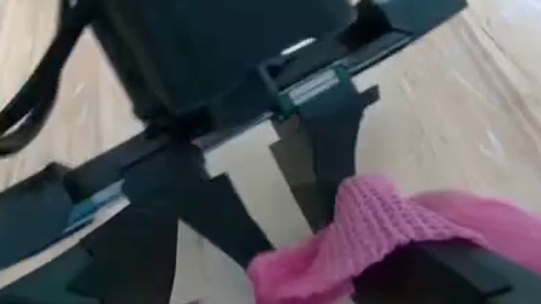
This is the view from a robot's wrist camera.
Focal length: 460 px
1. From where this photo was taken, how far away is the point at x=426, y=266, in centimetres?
7.6 centimetres
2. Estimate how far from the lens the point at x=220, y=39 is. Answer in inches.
3.8 inches
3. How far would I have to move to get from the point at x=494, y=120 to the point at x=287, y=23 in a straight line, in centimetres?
17.1 centimetres
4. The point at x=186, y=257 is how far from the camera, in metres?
0.204 metres
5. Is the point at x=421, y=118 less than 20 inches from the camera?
yes
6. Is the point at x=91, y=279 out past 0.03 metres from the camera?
yes
